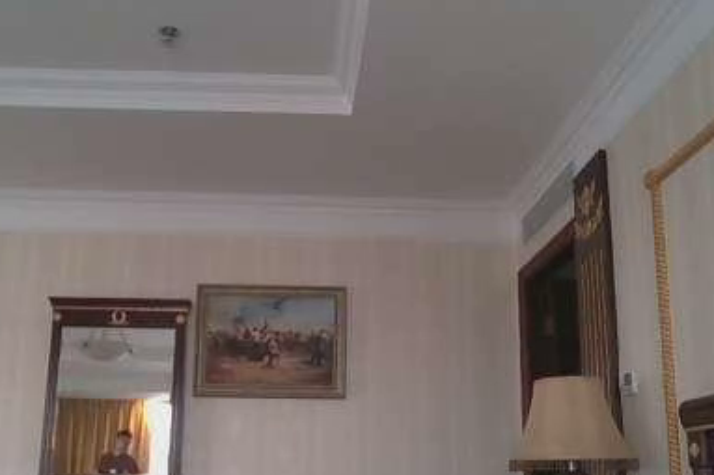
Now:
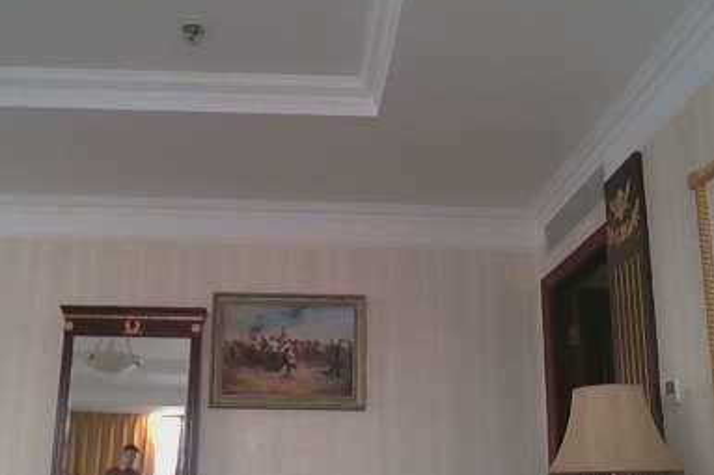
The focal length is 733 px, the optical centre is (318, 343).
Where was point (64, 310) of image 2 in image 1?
[52, 301]
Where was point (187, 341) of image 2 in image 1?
[172, 332]
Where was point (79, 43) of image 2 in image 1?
[60, 44]
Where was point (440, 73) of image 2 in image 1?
[410, 73]
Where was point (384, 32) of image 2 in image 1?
[354, 34]
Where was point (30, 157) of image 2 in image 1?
[17, 152]
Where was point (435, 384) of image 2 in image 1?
[413, 373]
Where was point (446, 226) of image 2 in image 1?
[426, 218]
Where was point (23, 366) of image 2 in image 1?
[13, 355]
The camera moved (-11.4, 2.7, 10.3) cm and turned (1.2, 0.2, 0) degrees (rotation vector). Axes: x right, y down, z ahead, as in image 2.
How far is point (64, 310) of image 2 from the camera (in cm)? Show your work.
In image 1: (52, 301)
Lens distortion: small
With the camera's turn undone = (52, 301) rotated by (-1.2, -0.2, 0) degrees = (49, 316)
Parallax in x = 49 - 64 = -15 px
Pixels from centre = 49 - 318 = -269 px
Depth = (focal length · move right - pixels from centre · move ahead) / parallax = (733 · (-11.4) - (-269) · 10.3) / (-15) = (-8356.2 - (-2770.7)) / (-15) = -5585.5 / (-15) = 372.4 cm
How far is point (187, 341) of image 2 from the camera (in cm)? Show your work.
In image 1: (172, 332)
Lens distortion: small
With the camera's turn undone = (172, 332) rotated by (-1.2, -0.2, 0) degrees = (169, 347)
Parallax in x = 169 - 187 = -18 px
Pixels from centre = 169 - 318 = -149 px
Depth = (focal length · move right - pixels from centre · move ahead) / parallax = (733 · (-11.4) - (-149) · 10.3) / (-18) = (-8356.2 - (-1534.7)) / (-18) = -6821.5 / (-18) = 379.0 cm
